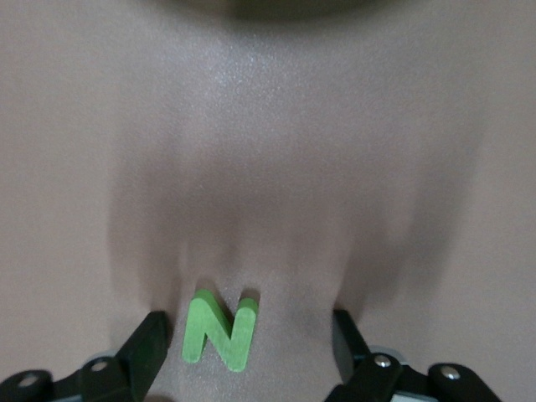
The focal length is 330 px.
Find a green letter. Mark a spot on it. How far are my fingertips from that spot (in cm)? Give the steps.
Where the fingertips would meet: at (248, 320), depth ≈ 16.4 cm
Green letter: at (205, 322), depth ≈ 14.1 cm
Ahead = object depth - fingertip depth = 14.1 - 16.4 = -2.3 cm
Right of the fingertips ≈ -1.7 cm
Down from the fingertips ≈ -0.7 cm
Total distance = sqrt(ahead^2 + right^2 + down^2) = sqrt((-2.3)^2 + (-1.7)^2 + (-0.7)^2) = 2.9 cm
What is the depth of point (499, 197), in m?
0.134
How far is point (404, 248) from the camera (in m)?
0.139
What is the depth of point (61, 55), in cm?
12.9
